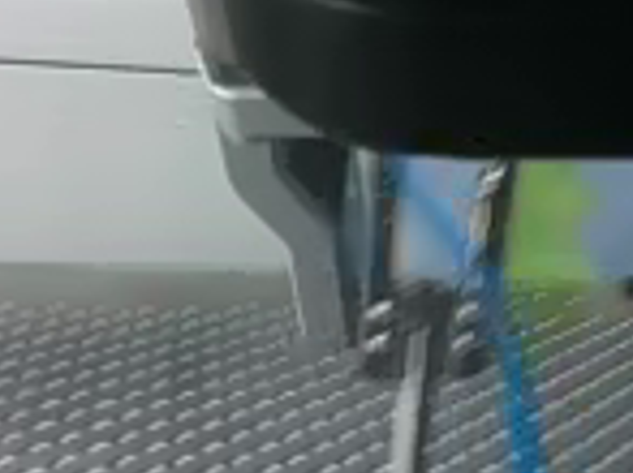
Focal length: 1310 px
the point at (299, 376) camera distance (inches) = 21.8
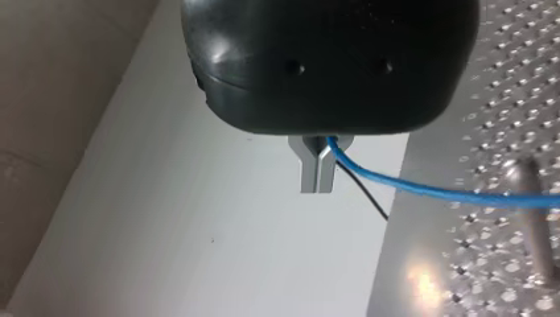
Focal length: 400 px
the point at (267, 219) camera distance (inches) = 51.2
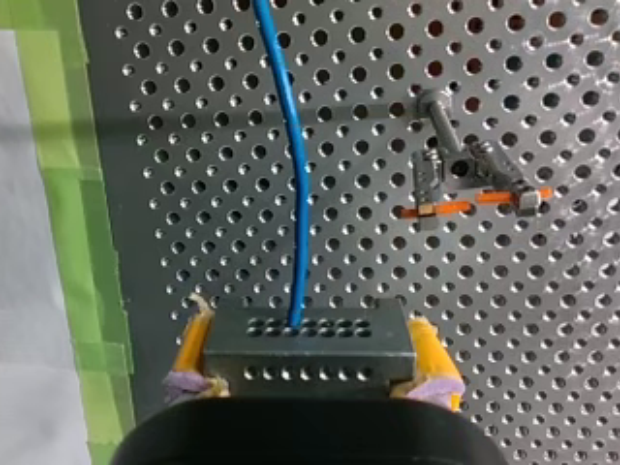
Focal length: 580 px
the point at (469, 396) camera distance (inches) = 15.4
